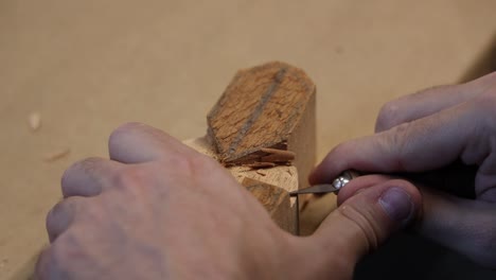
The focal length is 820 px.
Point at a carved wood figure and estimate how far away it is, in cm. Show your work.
Position in the image: (265, 136)
Edges: (259, 66), (282, 227)
Apparent size = sqrt((282 - 259)**2 + (227 - 66)**2) = 163 px
Physical size ~ 7.2 cm
Distance = focal length * physical size / apparent size = 820 * 7.2 / 163 = 36.2 cm
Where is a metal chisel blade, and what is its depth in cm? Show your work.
Position in the image: (316, 189)
Edges: (289, 193), (337, 188)
Apparent size = sqrt((337 - 289)**2 + (193 - 188)**2) = 48 px
Physical size ~ 2.1 cm
Distance = focal length * physical size / apparent size = 820 * 2.1 / 48 = 35.9 cm
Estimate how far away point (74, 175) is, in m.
0.33
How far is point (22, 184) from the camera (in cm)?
41.5
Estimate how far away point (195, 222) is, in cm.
29.5
